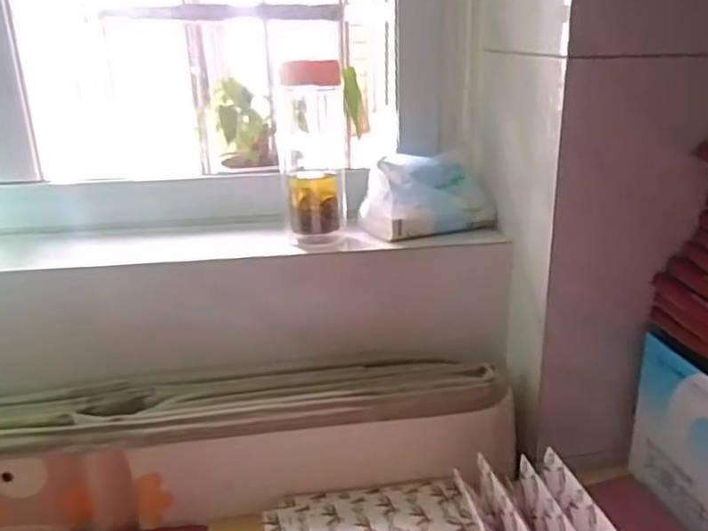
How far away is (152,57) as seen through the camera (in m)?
1.002

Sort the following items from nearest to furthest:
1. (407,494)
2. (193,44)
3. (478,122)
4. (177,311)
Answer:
1. (407,494)
2. (478,122)
3. (177,311)
4. (193,44)

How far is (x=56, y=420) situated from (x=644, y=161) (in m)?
0.591

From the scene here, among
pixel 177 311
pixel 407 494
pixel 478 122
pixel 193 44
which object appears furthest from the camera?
pixel 193 44

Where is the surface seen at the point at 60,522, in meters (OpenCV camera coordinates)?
(-0.262, 0.234, 0.626)

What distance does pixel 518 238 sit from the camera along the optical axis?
2.271 ft

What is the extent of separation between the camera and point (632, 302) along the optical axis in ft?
2.176

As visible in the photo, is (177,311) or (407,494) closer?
(407,494)

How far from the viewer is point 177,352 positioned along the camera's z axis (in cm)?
89.8

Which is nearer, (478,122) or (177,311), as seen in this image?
(478,122)

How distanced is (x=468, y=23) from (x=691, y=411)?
0.475 meters

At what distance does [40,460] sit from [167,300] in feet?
1.043

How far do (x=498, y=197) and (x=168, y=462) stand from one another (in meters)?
0.433

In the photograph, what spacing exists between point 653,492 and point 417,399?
0.255m

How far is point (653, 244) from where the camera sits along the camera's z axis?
65.0cm

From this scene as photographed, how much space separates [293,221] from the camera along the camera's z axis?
2.351 ft

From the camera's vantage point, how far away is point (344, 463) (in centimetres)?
66.3

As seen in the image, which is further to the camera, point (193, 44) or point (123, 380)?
point (193, 44)

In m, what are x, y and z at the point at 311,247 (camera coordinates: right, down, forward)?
(-0.040, -0.017, 0.713)

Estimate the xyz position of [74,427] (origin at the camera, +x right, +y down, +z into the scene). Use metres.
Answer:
(-0.241, 0.143, 0.609)

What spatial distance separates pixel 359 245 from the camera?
28.17 inches

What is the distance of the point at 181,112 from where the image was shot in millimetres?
1024

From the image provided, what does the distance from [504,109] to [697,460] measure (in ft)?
1.278
